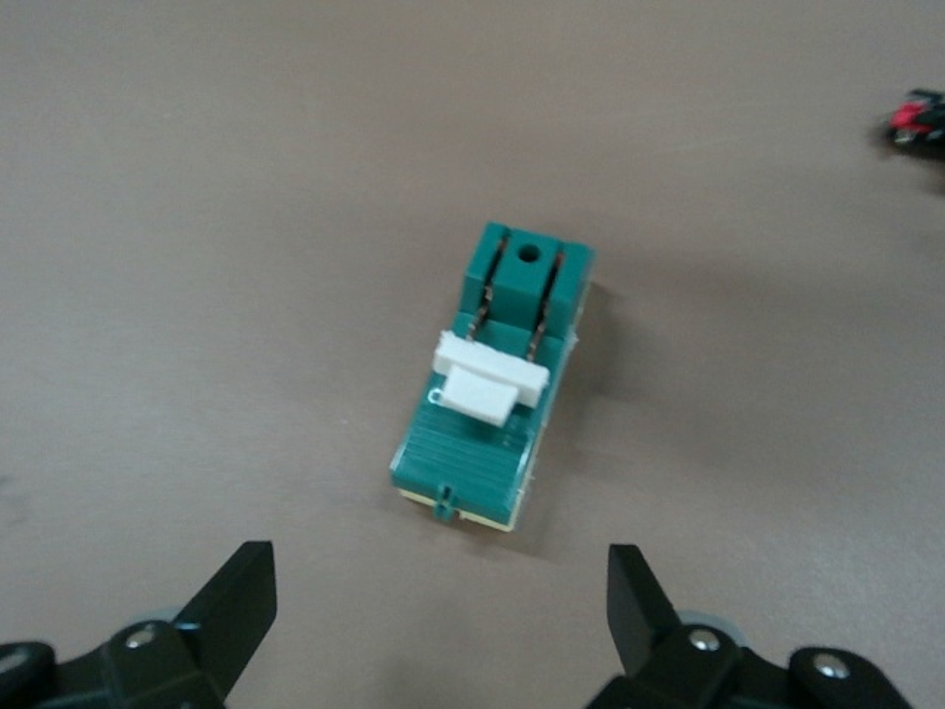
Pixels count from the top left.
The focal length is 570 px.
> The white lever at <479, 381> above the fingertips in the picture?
Yes
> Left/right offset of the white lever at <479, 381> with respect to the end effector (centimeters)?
Right by 1.1 centimeters
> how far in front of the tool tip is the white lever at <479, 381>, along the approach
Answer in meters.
0.030 meters
